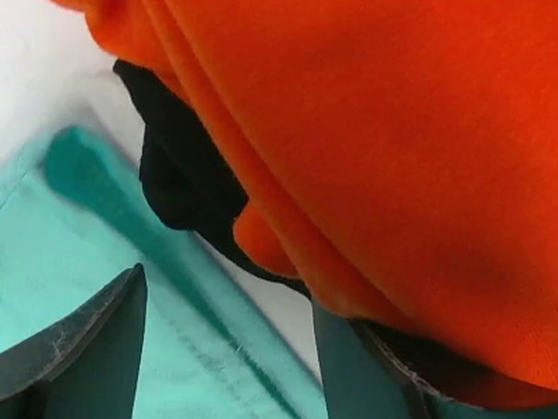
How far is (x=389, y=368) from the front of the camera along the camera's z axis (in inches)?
3.33

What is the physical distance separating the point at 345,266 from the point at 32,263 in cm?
10.7

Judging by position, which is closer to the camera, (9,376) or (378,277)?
(9,376)

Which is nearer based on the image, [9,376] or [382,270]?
[9,376]

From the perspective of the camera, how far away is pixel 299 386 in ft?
0.548

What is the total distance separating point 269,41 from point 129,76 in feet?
0.181

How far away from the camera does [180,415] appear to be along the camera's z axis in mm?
172

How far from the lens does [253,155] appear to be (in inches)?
4.14

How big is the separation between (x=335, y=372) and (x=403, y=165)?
0.051 meters

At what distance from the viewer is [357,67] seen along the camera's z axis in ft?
0.316

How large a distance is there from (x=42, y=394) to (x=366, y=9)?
0.079m

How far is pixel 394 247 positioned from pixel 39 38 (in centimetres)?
11.6

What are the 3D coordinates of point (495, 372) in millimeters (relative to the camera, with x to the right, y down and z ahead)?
(34, 26, 88)

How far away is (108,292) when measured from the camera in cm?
12.2

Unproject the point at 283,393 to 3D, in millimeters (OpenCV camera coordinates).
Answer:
(1, 56, 168)

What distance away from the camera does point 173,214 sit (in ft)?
0.489

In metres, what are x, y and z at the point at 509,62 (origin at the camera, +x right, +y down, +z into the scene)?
(0.038, -0.025, 0.094)

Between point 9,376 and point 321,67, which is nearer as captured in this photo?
point 9,376

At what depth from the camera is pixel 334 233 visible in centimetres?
10.0

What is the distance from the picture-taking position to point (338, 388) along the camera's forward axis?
0.388 feet

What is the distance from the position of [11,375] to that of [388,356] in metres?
0.058
